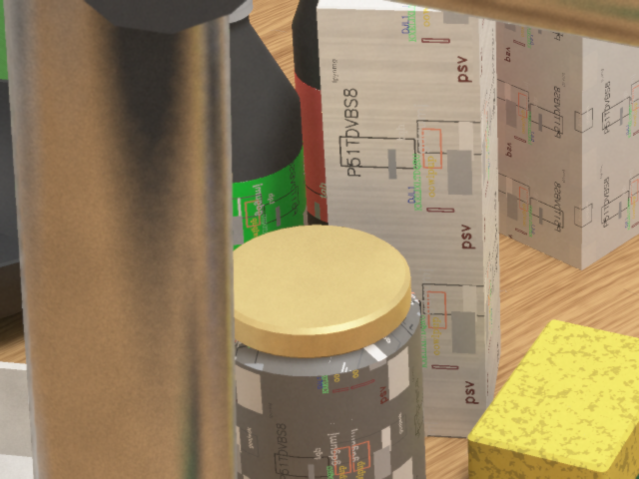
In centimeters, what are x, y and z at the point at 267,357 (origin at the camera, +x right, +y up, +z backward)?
(-2.1, -4.8, -113.4)

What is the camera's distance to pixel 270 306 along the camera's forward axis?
3.730 feet

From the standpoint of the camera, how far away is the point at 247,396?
3.761 ft

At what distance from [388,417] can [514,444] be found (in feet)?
0.27

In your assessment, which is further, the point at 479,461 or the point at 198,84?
the point at 479,461

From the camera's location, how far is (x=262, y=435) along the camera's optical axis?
115.2cm

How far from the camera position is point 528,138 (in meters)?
1.39

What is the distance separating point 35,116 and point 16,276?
20.94 inches

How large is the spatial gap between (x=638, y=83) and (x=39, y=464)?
1.919ft

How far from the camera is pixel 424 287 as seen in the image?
1241 mm

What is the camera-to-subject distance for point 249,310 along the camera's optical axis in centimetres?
113.5

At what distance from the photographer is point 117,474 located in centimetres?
84.8

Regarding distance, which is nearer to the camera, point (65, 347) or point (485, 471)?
point (65, 347)

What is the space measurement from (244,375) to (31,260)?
0.32 m

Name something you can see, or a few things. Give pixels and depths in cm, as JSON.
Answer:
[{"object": "jar", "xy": [326, 357], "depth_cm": 113.0}]

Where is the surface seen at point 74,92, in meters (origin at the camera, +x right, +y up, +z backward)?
(-0.069, 0.042, -0.783)

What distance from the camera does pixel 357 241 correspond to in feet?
3.86
